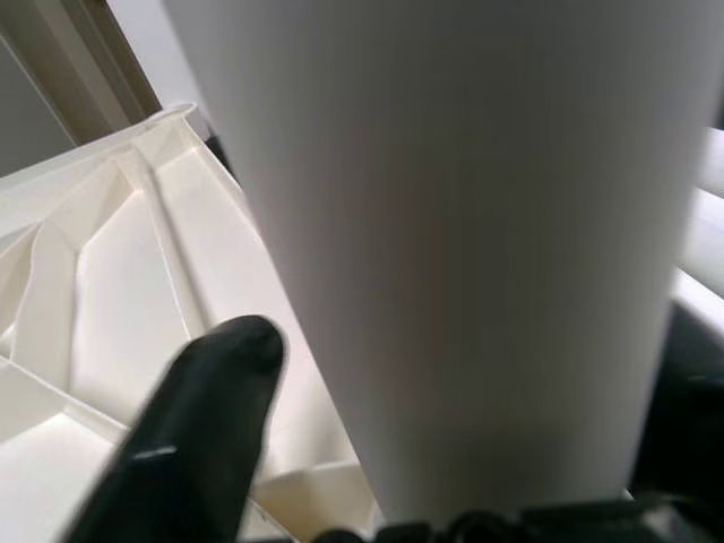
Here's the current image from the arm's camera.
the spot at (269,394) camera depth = 83 millimetres.
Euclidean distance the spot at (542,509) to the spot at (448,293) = 28 millimetres.
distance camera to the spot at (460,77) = 48 millimetres.
